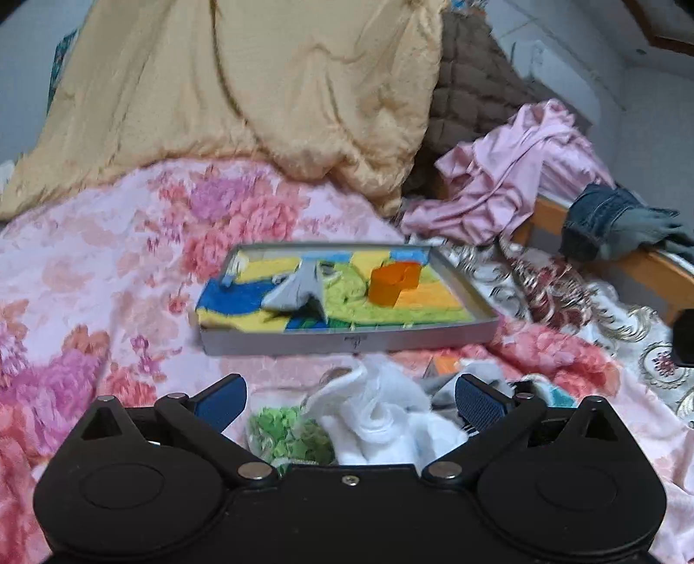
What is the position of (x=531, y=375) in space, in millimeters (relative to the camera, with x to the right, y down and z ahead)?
(207, 87, 325)

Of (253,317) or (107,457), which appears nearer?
(107,457)

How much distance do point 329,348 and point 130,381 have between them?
21.7cm

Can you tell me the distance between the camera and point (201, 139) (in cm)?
61.6

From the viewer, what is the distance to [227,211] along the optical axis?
0.592 meters

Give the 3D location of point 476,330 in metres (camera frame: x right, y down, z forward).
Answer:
(0.154, 0.038, 0.381)

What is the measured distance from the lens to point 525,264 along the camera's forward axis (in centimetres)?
45.9

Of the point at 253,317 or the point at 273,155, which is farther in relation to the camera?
the point at 273,155

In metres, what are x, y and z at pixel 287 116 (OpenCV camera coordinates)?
(-0.165, -0.471, 0.729)

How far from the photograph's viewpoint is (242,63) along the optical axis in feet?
2.302

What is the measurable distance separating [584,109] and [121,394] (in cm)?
233.8

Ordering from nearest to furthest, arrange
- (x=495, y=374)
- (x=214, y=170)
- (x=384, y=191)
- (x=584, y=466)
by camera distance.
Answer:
(x=584, y=466), (x=495, y=374), (x=214, y=170), (x=384, y=191)

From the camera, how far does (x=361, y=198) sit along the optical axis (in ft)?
2.366

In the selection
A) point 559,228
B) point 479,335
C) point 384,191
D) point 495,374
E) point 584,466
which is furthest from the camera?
point 384,191

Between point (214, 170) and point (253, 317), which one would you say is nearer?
point (253, 317)

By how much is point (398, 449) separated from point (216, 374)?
0.792 ft

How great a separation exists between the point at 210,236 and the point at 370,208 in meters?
0.355

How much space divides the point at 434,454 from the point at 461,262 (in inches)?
17.81

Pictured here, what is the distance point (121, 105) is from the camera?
0.577m

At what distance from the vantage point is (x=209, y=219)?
0.569m

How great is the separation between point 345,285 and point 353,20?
96.2cm

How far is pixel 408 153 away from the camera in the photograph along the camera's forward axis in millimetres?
732

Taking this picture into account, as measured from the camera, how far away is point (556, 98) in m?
1.269
